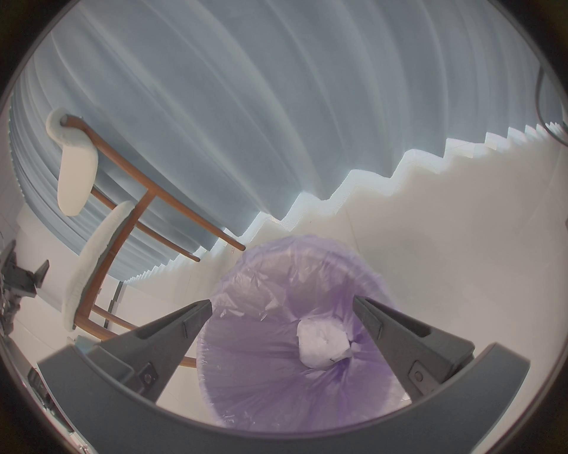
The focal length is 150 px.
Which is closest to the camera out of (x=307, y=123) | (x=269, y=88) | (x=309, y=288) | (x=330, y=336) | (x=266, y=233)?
(x=309, y=288)

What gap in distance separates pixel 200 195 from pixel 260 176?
223 millimetres

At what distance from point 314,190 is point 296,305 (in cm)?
36.0

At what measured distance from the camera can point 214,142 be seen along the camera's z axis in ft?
1.073

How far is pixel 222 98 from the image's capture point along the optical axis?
0.986 feet

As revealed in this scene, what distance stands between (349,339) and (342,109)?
49.7cm

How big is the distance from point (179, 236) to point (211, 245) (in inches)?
6.49

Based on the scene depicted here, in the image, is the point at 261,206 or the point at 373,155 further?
the point at 261,206

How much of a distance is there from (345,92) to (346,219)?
0.339m

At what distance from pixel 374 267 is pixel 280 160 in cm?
40.9

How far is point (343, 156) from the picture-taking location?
1.436 ft

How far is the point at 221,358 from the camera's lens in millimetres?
159

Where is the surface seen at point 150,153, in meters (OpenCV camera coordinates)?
(-0.395, -0.221, 0.338)

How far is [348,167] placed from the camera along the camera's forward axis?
0.468 m

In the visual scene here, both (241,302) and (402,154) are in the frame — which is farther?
(402,154)

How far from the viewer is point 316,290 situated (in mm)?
176

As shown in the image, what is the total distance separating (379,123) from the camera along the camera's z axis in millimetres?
278

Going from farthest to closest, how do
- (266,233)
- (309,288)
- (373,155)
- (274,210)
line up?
1. (266,233)
2. (274,210)
3. (373,155)
4. (309,288)

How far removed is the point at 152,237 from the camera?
56.8 cm

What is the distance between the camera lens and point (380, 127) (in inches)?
11.19

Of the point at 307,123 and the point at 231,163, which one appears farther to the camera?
the point at 231,163

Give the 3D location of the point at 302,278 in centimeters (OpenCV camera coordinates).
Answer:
(2.2, 5.9, 17.0)

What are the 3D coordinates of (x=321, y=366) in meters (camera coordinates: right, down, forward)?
(0.064, 0.232, 0.196)
